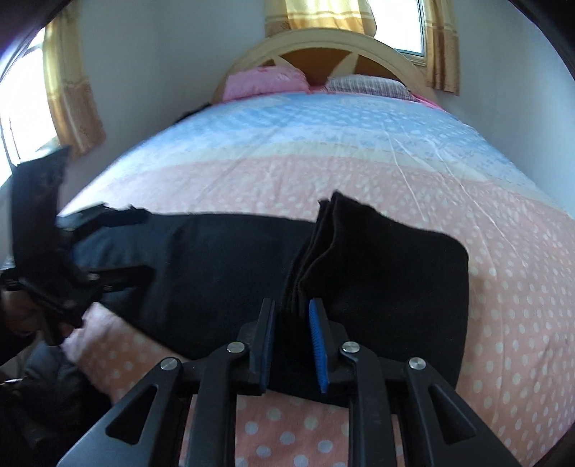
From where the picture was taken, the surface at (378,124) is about 54.1 cm away.
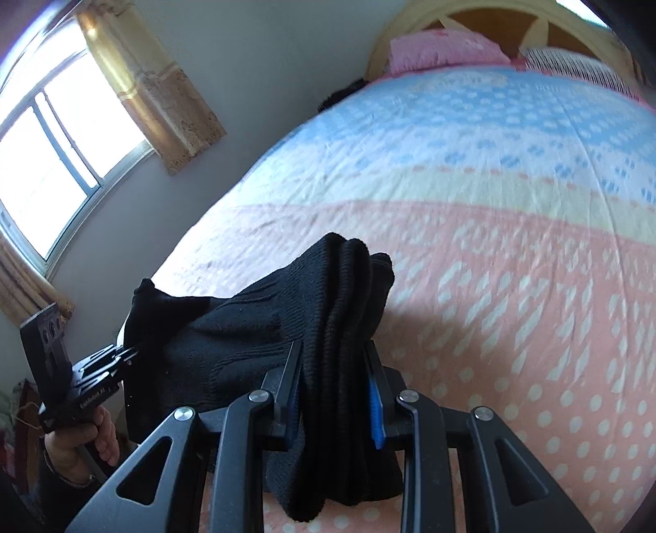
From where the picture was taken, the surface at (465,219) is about 20.5 cm away.
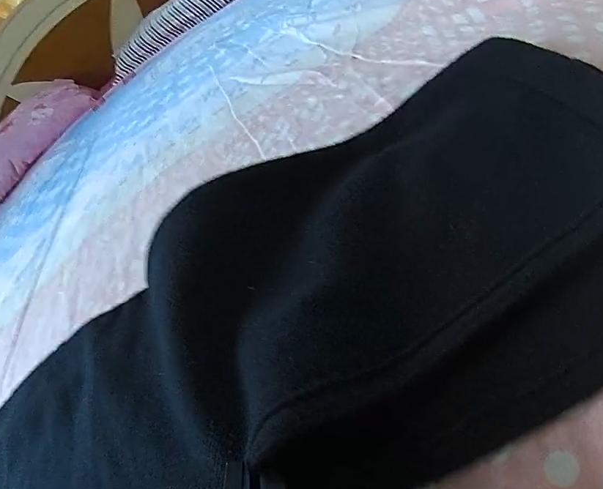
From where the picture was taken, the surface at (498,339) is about 11.5 cm away.
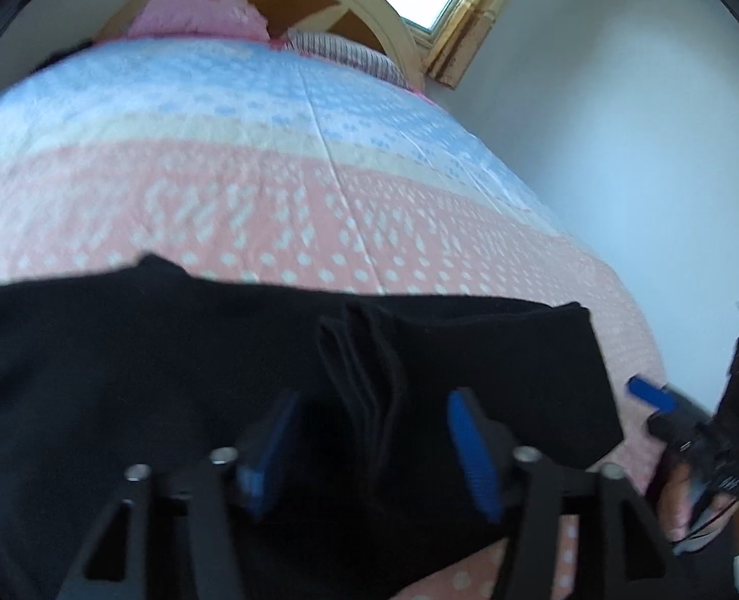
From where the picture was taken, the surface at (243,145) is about 26.4 cm away.
